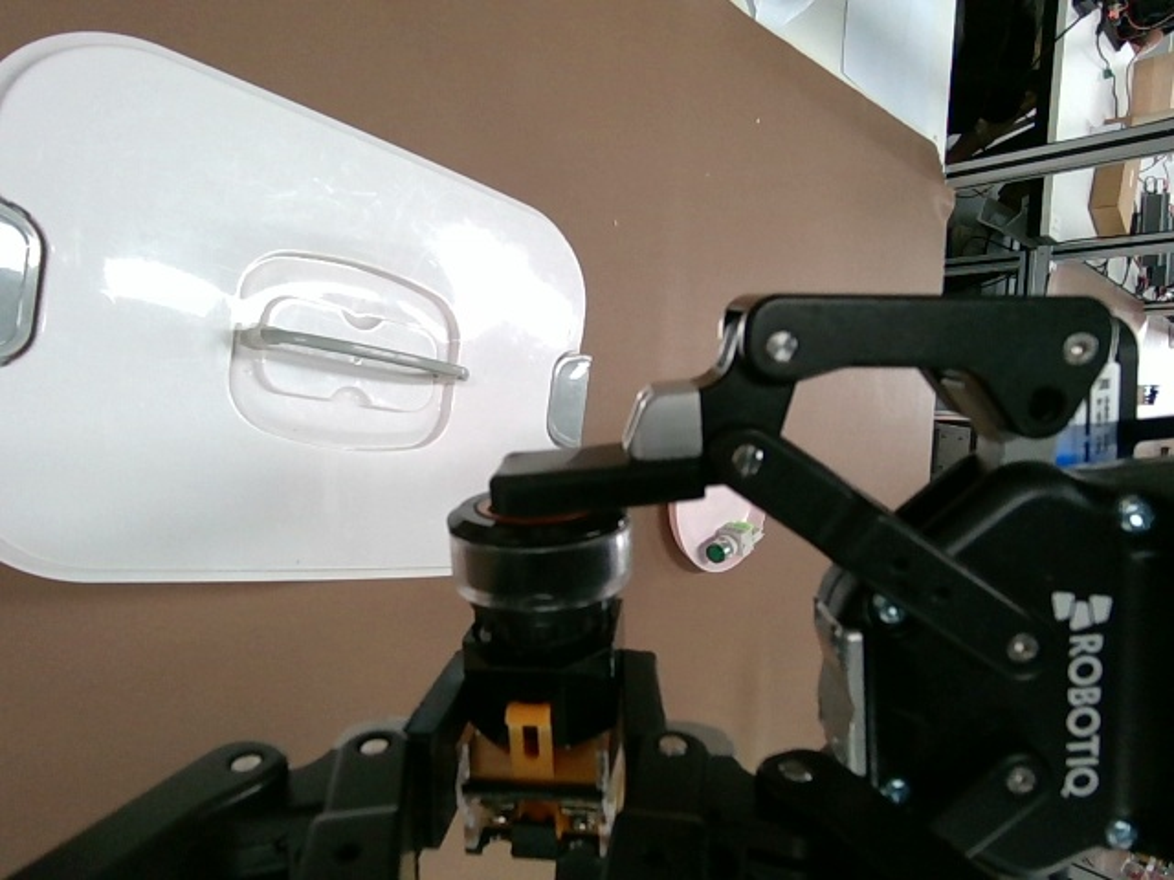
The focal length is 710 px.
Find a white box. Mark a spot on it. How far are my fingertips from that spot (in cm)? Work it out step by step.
Where the fingertips would meet: pixel (548, 716), depth ≈ 16.4 cm
White box: pixel (186, 220), depth ≈ 31.4 cm
Forward = object depth − fingertip depth = 31.4 − 16.4 = 15.0 cm
Right of the fingertips ≈ -17.1 cm
Down from the fingertips ≈ -16.3 cm
Total distance = √(forward² + right² + down²) = √(15.0² + (-17.1)² + (-16.3)²) = 28.0 cm
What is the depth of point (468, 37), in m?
0.572
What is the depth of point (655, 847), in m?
0.086
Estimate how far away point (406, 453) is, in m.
0.399
